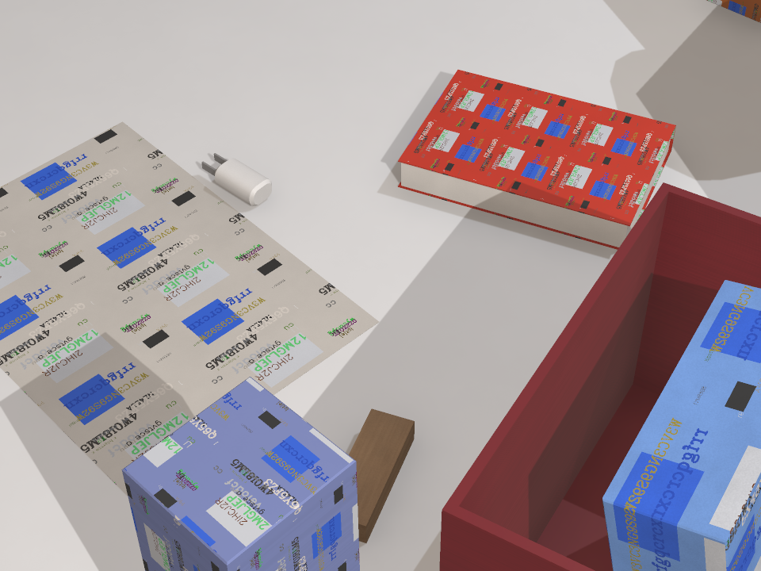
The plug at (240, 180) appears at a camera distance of 102.7 cm.
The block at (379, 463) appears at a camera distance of 84.5 cm.
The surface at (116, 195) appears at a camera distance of 104.3 cm.
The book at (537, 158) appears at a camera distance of 102.9 cm.
